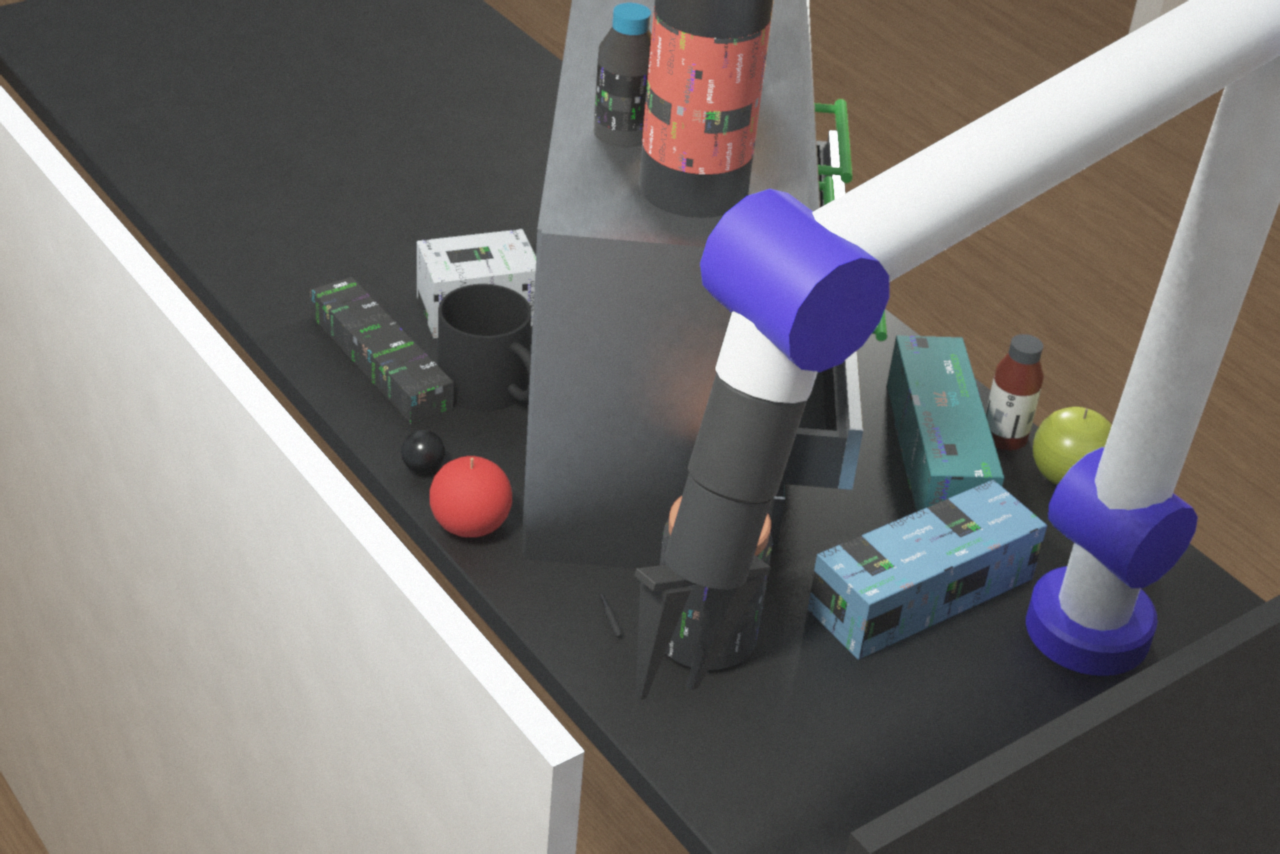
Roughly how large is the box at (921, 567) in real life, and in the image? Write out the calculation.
Real size ≈ 21.2 cm
Edges: (816, 616), (1034, 516)
Apparent size = sqrt((1034 - 816)^2 + (616 - 516)^2) = 240 px
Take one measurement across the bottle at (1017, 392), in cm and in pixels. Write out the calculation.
Real size ≈ 4.5 cm
Edges: (992, 386), (1038, 397)
Apparent size = sqrt((1038 - 992)^2 + (397 - 386)^2) = 47 px
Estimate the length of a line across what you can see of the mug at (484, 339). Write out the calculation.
Real size ≈ 12.4 cm
Edges: (483, 411), (485, 284)
Apparent size = sqrt((485 - 483)^2 + (411 - 284)^2) = 127 px
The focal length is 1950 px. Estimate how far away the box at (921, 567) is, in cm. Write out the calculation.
Distance from the camera = focal length * real size / apparent size = 1950 * 21.2 / 240 = 172.2 cm
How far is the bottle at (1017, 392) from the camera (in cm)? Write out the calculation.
Distance from the camera = focal length * real size / apparent size = 1950 * 4.5 / 47 = 186.7 cm
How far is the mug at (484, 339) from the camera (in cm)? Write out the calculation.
Distance from the camera = focal length * real size / apparent size = 1950 * 12.4 / 127 = 190.4 cm
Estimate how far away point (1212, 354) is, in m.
1.467
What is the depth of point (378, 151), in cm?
221.1
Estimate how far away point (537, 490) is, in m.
1.651
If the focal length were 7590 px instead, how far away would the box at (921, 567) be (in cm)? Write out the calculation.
Distance from the camera = focal length * real size / apparent size = 7590 * 21.2 / 240 = 670.5 cm
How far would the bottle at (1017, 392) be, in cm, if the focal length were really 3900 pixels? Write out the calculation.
Distance from the camera = focal length * real size / apparent size = 3900 * 4.5 / 47 = 373.4 cm
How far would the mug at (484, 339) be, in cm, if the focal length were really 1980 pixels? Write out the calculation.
Distance from the camera = focal length * real size / apparent size = 1980 * 12.4 / 127 = 193.3 cm
